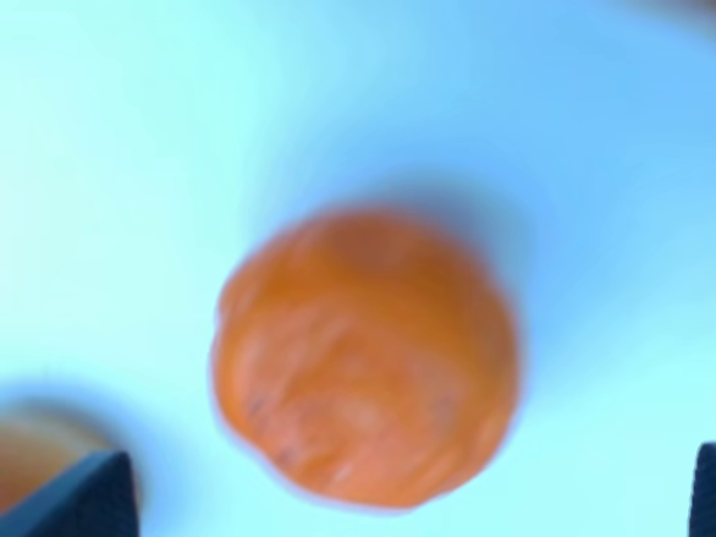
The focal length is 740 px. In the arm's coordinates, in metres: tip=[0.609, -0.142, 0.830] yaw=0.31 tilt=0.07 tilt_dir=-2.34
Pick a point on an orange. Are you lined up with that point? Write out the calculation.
Orange: pixel (367, 385)
Going straight down, the gripper lands at: (412, 311)
Error right in the image ≈ -0.011 m
Error up in the image ≈ -0.018 m
Image right, in the arm's axes = (cos(yaw), sin(yaw)) = (cos(0.31), sin(0.31)) = (0.952, 0.305)
Image up, in the arm's axes = (-sin(yaw), cos(yaw)) = (-0.305, 0.952)
Move = error right × image right + error up × image up = -0.011 × (0.952, 0.305) + (-0.018) × (-0.305, 0.952) = (-0.005, -0.020) m
Target = tip + move = (0.609, -0.142) + (-0.005, -0.020) = (0.604, -0.162) m
Distance to move = √((-0.005)² + (-0.020)²) = 0.021 m
Lined up (within 0.02 m)? 0.021 ≥ 0.02, so no
